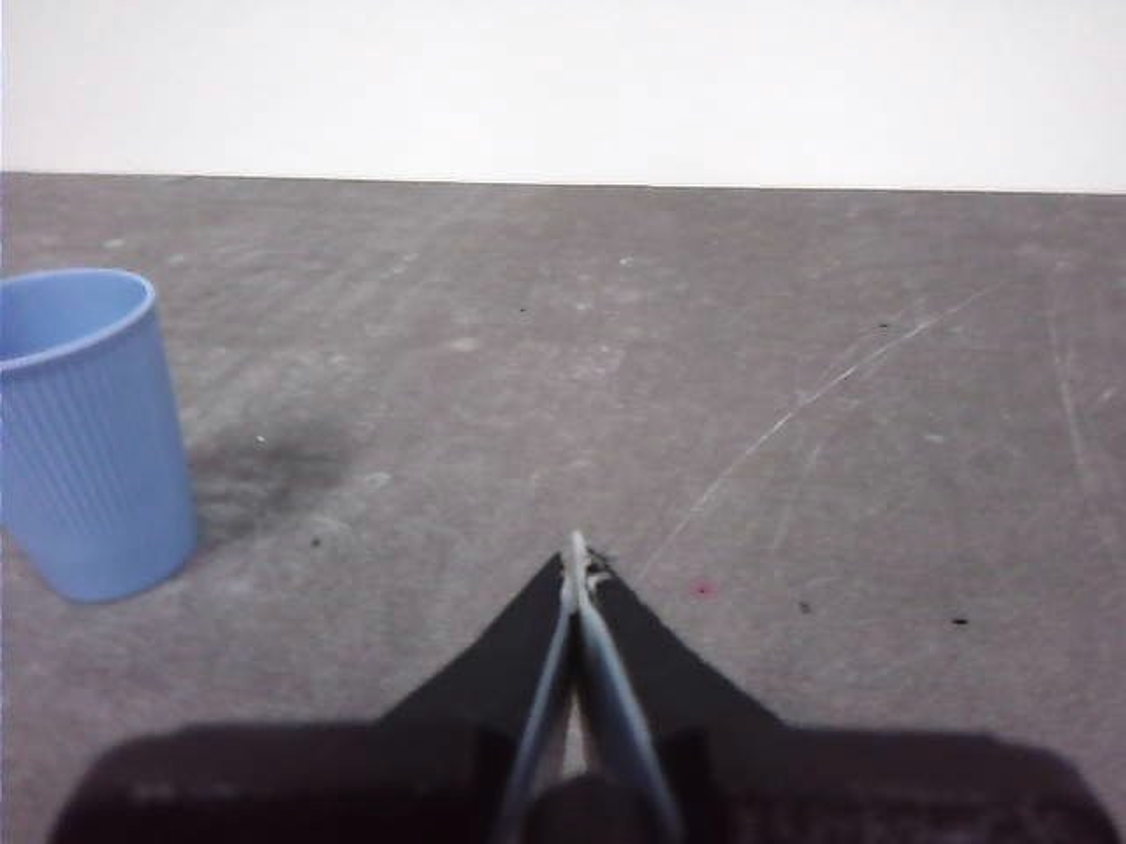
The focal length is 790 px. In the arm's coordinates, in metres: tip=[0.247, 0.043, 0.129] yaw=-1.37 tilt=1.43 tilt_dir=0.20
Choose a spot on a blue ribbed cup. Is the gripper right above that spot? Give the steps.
Blue ribbed cup: pixel (95, 505)
Going straight down, the gripper lands: below the image
Gap right in the image ≈ -0.167 m
Gap up in the image ≈ 0.122 m
Image right, in the arm's axes = (cos(yaw), sin(yaw)) = (cos(-1.37), sin(-1.37)) = (0.199, -0.980)
Image up, in the arm's axes = (-sin(yaw), cos(yaw)) = (0.980, 0.199)
Move = gap right · image right + gap up · image up = -0.167 · (0.199, -0.980) + 0.122 · (0.980, 0.199) = (0.086, 0.188) m
Target = tip + move = (0.247, 0.043) + (0.086, 0.188) = (0.333, 0.231) m
Length of the move = √(0.086² + 0.188²) = 0.207 m
Lined up (within 0.02 m)? 0.207 ≥ 0.02, so no
